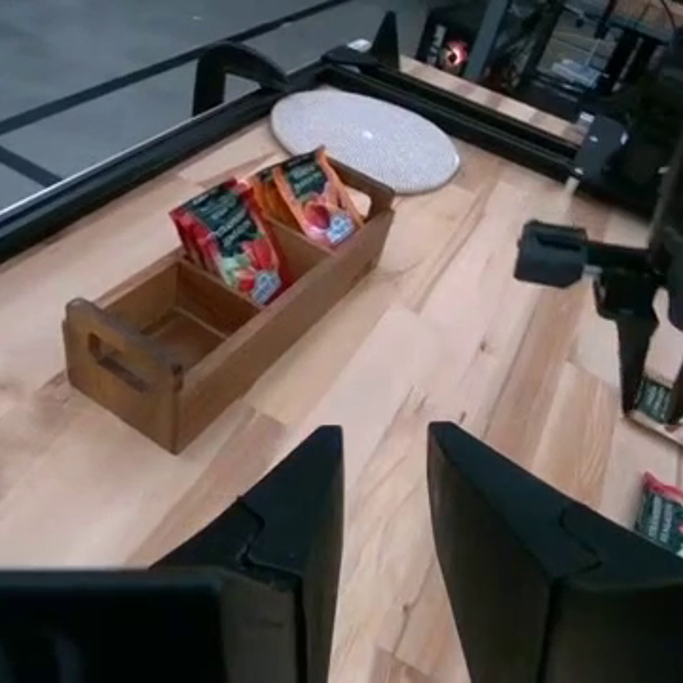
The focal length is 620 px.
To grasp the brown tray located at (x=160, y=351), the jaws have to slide left.
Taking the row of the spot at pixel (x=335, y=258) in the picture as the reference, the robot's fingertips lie below it.
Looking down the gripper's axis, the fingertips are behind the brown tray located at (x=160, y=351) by 17.6 cm.
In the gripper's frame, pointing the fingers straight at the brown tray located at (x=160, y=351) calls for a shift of 9.3 cm left and 4.6 cm down.
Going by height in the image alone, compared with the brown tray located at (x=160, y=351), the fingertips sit lower.
